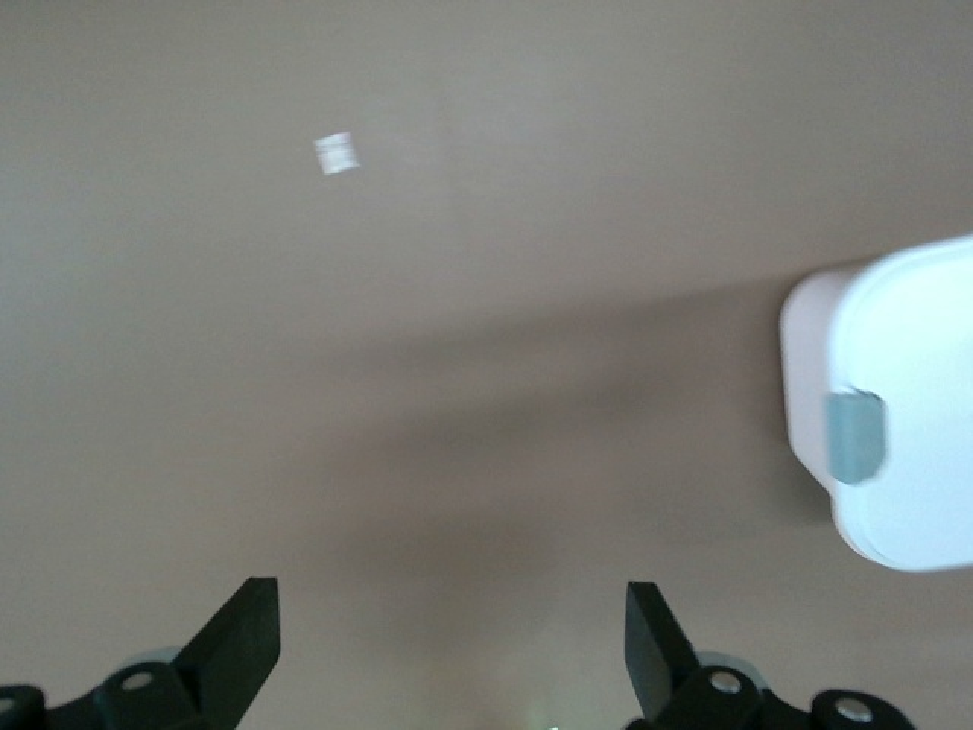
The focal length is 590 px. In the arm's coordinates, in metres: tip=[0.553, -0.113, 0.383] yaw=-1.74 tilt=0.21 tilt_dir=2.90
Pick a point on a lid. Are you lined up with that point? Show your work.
Lid: pixel (900, 338)
Going straight down, the gripper lands at: (485, 316)
Offset right in the picture ≈ 0.279 m
Offset up in the picture ≈ 0.010 m (measured in the arm's xy plane; from this camera angle, the point appears below the landing spot)
Picture right, in the arm's axes = (cos(yaw), sin(yaw)) = (cos(-1.74), sin(-1.74)) = (-0.168, -0.986)
Picture up, in the arm's axes = (-sin(yaw), cos(yaw)) = (0.986, -0.168)
Move = offset right × picture right + offset up × picture up = 0.279 × (-0.168, -0.986) + 0.010 × (0.986, -0.168) = (-0.037, -0.277) m
Goal = tip + move = (0.553, -0.113) + (-0.037, -0.277) = (0.516, -0.390) m
Length of the move = √((-0.037)² + (-0.277)²) = 0.279 m
Lined up (within 0.02 m)? 0.279 ≥ 0.02, so no
